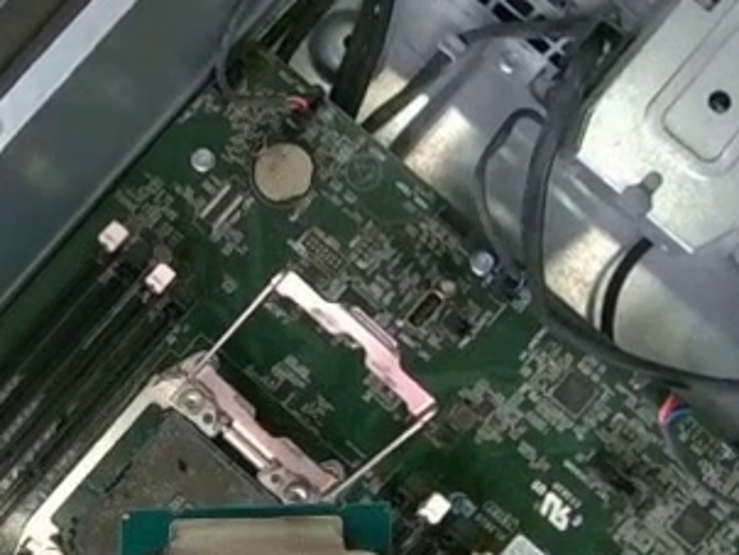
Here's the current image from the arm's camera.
I'd like the distance from the camera to pixel (554, 321). (Unit: m) Round it. 0.33
How far is pixel (204, 548) from me, looking through this camera in m? Round it. 0.16
please estimate depth for pixel (194, 123)
(Unit: m) Round it. 0.33
Which object, pixel (446, 125) or pixel (730, 99), has more distance to the camera? pixel (446, 125)
Report the depth value at pixel (385, 52). (Unit: m) Round it. 0.36
Determine the distance from pixel (385, 52) to pixel (566, 194). (Unit: m) Round it. 0.08
Check whether the distance from the camera to pixel (566, 194) exceeds 0.21 m. yes
